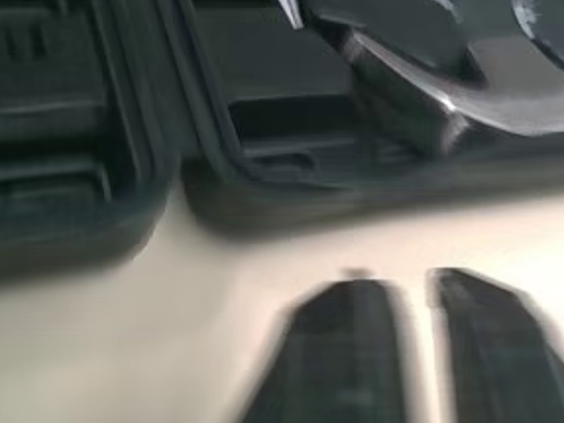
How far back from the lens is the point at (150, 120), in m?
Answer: approximately 0.182 metres
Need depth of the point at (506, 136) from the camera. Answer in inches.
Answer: approximately 8.4 inches
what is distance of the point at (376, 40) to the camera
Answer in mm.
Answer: approximately 212 millimetres
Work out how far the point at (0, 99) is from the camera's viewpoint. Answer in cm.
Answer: approximately 18.3 centimetres
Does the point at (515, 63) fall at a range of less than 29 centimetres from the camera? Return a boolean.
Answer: true
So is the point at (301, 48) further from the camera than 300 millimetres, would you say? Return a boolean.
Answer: false
